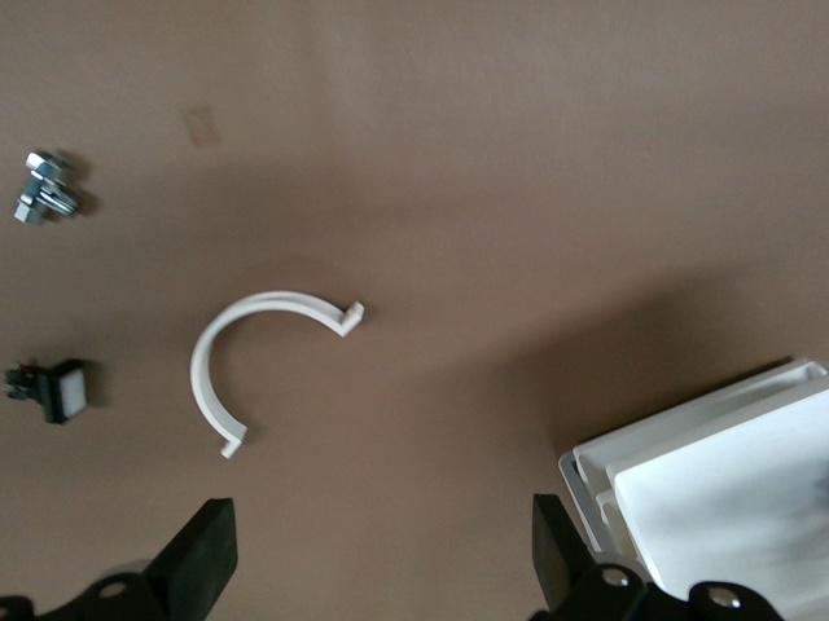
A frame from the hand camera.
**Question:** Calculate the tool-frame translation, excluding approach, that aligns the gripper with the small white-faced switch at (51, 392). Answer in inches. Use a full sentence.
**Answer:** To line the gripper up with the small white-faced switch at (51, 392) in its own frame, it should move 12.1 in left and 1.1 in down.

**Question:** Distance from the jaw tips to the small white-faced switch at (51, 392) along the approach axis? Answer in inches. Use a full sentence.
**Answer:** Measured along the approach axis, the fingertips are short of the small white-faced switch at (51, 392) by 10.4 in.

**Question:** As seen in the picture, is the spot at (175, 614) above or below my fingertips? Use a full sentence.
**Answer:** In the picture, the spot at (175, 614) is below the fingertips.

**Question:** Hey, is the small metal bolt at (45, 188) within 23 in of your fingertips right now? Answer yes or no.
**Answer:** yes

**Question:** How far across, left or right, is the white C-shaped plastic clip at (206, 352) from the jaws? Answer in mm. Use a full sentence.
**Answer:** The horizontal offset in the image from the tool tip to the white C-shaped plastic clip at (206, 352) is 182 mm left.

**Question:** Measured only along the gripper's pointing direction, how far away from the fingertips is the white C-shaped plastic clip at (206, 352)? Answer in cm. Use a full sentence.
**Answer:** The white C-shaped plastic clip at (206, 352) lies ahead of the gripper tips, along the gripper axis, by 28.9 cm.

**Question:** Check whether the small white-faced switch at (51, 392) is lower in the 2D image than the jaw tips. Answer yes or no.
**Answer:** No.

